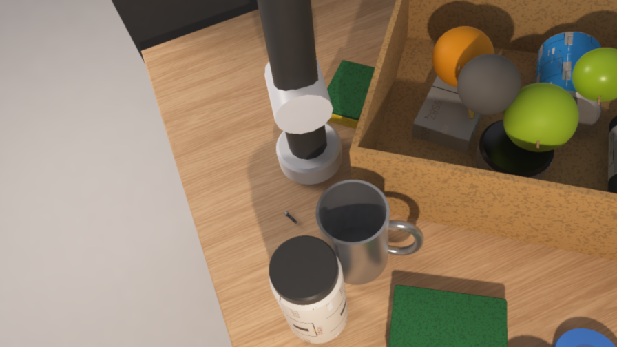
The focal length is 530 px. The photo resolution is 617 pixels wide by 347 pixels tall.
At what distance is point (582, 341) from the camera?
52.5cm

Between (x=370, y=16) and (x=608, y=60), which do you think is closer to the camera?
(x=608, y=60)

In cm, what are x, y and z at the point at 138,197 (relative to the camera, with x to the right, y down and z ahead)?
(-45.9, 6.6, 144.2)

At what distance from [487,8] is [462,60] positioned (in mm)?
136

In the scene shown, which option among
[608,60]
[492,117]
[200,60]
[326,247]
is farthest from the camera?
[200,60]

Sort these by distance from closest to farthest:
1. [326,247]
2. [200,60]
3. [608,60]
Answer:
[326,247], [608,60], [200,60]

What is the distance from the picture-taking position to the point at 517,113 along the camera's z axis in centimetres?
58.1

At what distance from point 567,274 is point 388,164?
0.766 feet

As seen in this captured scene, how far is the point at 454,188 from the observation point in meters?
0.56

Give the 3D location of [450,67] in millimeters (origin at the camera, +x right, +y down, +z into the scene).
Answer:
(168, -126, 632)

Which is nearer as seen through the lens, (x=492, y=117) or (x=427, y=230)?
(x=427, y=230)

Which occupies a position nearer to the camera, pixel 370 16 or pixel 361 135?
pixel 361 135

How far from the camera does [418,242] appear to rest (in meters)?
0.55

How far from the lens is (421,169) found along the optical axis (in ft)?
1.78

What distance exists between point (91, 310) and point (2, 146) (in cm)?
64.4

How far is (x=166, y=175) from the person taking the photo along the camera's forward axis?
1471 millimetres

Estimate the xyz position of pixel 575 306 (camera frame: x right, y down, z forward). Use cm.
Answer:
(28.2, 14.0, 56.3)

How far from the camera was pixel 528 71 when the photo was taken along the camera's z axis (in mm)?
732

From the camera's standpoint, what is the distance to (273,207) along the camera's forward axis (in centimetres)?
66.7

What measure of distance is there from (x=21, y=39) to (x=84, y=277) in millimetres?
984

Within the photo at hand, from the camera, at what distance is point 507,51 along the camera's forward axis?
2.477 ft

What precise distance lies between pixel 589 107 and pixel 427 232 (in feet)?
0.77

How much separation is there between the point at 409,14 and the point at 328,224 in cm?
34.7
